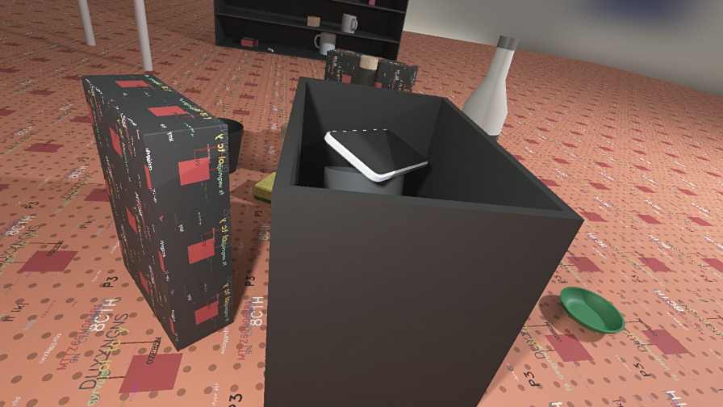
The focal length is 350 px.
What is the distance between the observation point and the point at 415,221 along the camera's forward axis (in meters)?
0.22

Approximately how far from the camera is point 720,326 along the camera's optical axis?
19.94 inches

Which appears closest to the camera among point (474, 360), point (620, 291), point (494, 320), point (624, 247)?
point (494, 320)

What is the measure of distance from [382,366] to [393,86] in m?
0.51

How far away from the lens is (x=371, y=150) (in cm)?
36.5

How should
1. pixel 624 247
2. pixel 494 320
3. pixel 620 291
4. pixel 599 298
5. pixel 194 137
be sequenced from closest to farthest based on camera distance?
pixel 194 137 → pixel 494 320 → pixel 599 298 → pixel 620 291 → pixel 624 247

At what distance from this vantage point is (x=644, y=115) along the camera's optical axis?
1978mm

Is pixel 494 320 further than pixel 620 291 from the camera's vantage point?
No

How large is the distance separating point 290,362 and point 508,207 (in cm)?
20.1

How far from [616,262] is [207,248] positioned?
650 millimetres

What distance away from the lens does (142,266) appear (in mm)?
348

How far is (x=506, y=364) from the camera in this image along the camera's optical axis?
0.39 m

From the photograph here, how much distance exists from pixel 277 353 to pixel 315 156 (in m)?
0.29

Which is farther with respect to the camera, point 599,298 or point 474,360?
point 599,298

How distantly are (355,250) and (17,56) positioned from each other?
1.39m

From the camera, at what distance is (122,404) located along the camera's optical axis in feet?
0.97

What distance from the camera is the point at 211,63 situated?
137.2 cm

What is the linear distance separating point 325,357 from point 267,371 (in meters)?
0.05

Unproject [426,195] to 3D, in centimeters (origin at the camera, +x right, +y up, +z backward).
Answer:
(9.3, 1.2, -50.5)

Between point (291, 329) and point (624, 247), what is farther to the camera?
point (624, 247)

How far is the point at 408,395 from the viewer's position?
31.9 cm

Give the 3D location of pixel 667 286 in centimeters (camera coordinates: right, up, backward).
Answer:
(49.5, -13.4, -57.2)

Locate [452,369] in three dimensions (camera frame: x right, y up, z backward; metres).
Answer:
(0.078, -0.143, -0.305)
